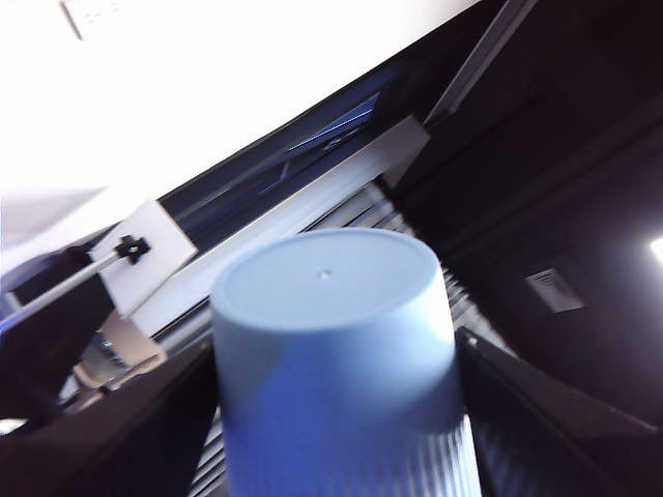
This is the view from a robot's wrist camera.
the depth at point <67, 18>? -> 74.8cm
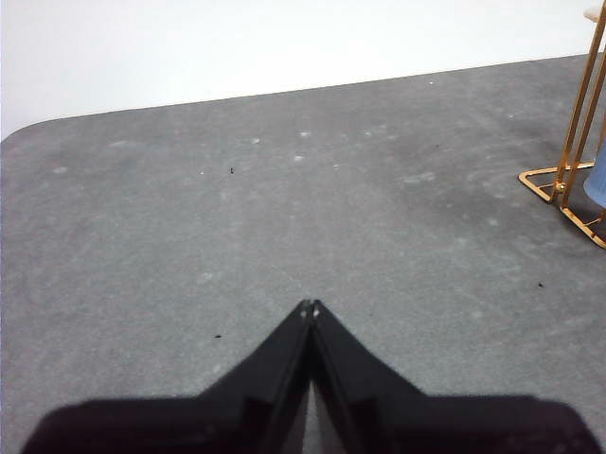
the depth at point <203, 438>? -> 5.2cm
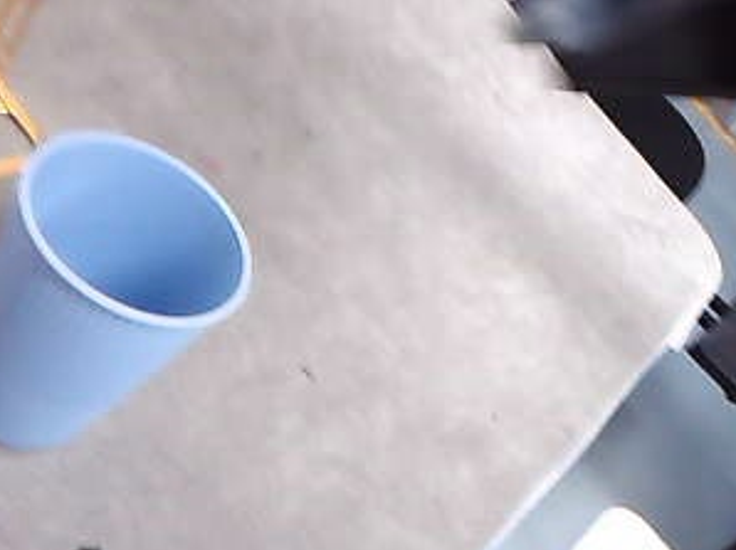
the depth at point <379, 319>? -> 60.6cm
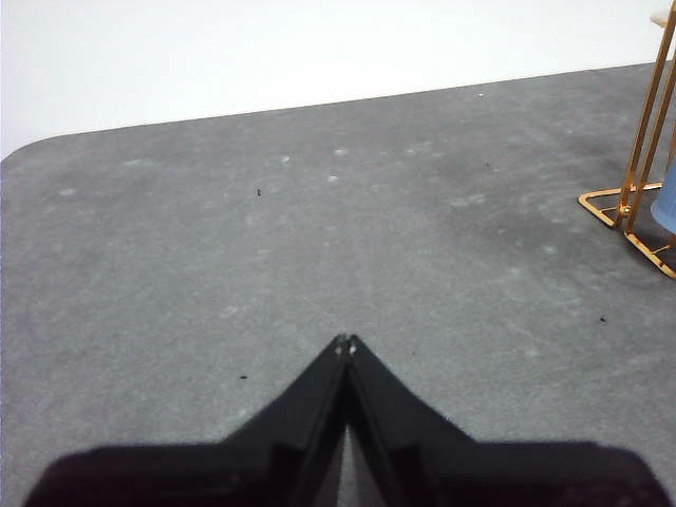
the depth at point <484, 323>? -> 29.8cm
